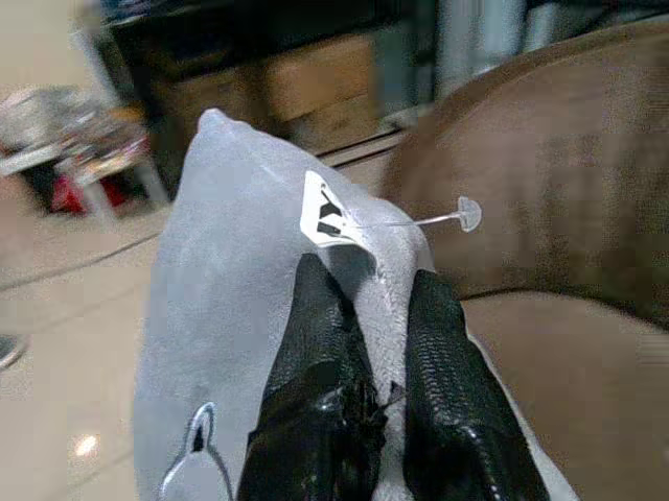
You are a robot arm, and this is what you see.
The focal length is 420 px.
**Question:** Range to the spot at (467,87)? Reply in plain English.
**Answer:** The spot at (467,87) lies at roughly 62.2 centimetres from the camera.

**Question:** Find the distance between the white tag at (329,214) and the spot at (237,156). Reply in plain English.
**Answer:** Measured in 3D, the distance from the white tag at (329,214) to the spot at (237,156) is 10.5 centimetres.

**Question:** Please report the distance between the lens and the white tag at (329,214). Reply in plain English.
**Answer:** The camera sees the white tag at (329,214) at a depth of 8.6 centimetres.

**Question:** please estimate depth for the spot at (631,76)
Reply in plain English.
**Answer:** Relative to the camera, the spot at (631,76) sits at a depth of 54.7 centimetres.

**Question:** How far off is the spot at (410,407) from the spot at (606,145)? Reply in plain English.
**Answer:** The real-world distance between the spot at (606,145) and the spot at (410,407) is approximately 62.4 centimetres.

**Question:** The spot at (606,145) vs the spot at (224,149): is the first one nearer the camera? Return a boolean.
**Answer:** False

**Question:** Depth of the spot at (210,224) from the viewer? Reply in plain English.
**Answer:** The spot at (210,224) has a depth from the camera of 16.8 centimetres.

